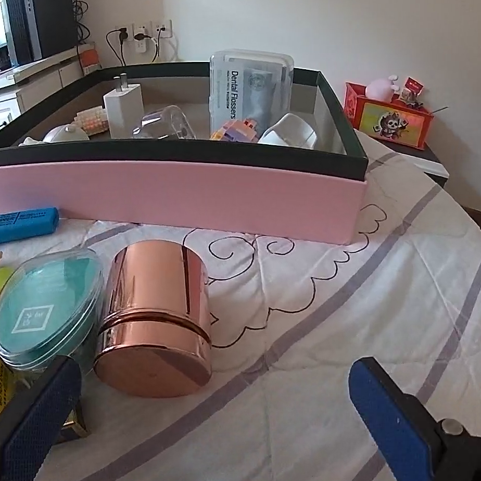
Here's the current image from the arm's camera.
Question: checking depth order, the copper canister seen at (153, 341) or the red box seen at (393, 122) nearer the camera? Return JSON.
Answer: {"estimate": "copper canister"}

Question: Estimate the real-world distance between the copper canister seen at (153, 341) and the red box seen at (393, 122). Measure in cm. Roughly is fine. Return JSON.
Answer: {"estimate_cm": 125}

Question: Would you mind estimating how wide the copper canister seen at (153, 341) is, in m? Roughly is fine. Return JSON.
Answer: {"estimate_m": 0.04}

